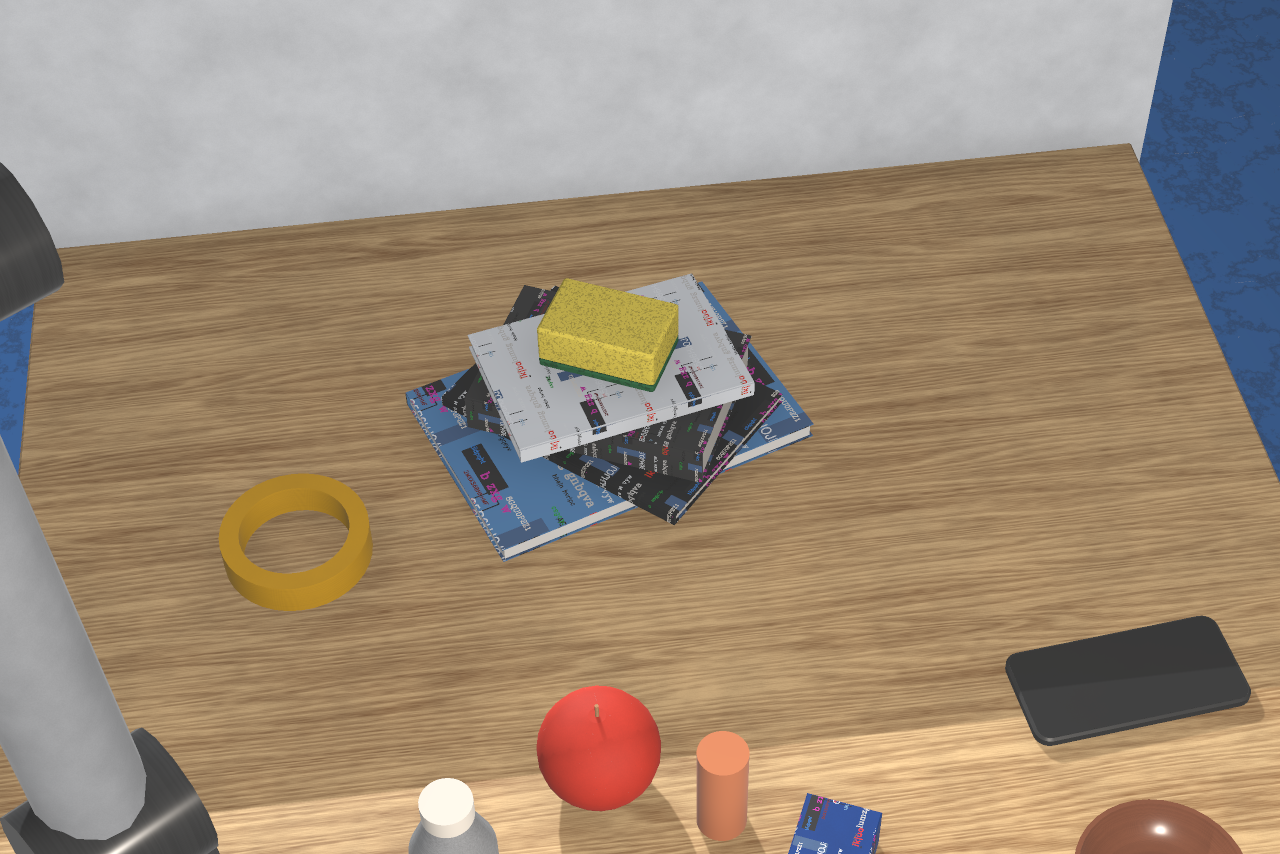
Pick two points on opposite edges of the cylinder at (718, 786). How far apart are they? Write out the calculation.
Physical size: about 3.1 cm
Edges: (696, 786), (747, 786)
Size in pixels = 747 - 696 = 51 px
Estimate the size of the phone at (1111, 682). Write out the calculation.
Physical size: about 14.8 cm
Edges: (1019, 702), (1234, 657)
Size in pixels = sqrt((1234 - 1019)^2 + (702 - 657)^2) = 220 px
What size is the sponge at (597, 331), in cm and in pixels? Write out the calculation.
Physical size: about 9.4 cm
Edges: (542, 318), (673, 350)
Size in pixels = sqrt((673 - 542)^2 + (350 - 318)^2) = 135 px
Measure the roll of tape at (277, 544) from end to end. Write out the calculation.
Physical size: about 10.1 cm
Edges: (222, 555), (369, 528)
Size in pixels = sqrt((369 - 222)^2 + (555 - 528)^2) = 149 px
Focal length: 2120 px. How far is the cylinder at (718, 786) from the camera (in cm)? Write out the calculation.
Depth = focal length * physical size / size in pixels = 2120 * 3.1 / 51 = 128.9 cm
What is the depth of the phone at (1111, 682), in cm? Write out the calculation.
Depth = focal length * physical size / size in pixels = 2120 * 14.8 / 220 = 142.6 cm
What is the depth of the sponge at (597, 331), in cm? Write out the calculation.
Depth = focal length * physical size / size in pixels = 2120 * 9.4 / 135 = 147.6 cm
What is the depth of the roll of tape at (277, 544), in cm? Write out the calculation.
Depth = focal length * physical size / size in pixels = 2120 * 10.1 / 149 = 143.7 cm
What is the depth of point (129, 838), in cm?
117.3
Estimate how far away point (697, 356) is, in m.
1.499
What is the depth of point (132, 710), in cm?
138.2
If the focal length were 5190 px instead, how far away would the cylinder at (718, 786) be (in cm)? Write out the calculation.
Depth = focal length * physical size / size in pixels = 5190 * 3.1 / 51 = 315.5 cm
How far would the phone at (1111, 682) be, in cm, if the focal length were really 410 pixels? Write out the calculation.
Depth = focal length * physical size / size in pixels = 410 * 14.8 / 220 = 27.6 cm
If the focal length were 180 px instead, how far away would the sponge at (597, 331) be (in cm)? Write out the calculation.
Depth = focal length * physical size / size in pixels = 180 * 9.4 / 135 = 12.5 cm
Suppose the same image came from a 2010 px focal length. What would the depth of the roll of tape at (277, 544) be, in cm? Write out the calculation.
Depth = focal length * physical size / size in pixels = 2010 * 10.1 / 149 = 136.2 cm
